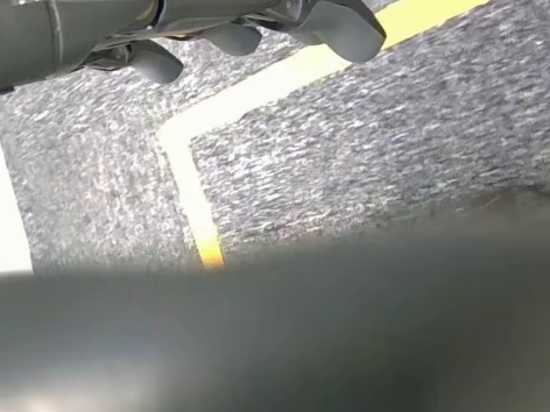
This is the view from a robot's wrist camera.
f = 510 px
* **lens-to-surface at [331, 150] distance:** 58.9 cm
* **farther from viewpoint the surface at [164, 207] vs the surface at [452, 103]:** the surface at [164, 207]
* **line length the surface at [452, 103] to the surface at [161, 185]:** 38.7 cm
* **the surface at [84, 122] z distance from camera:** 74.9 cm
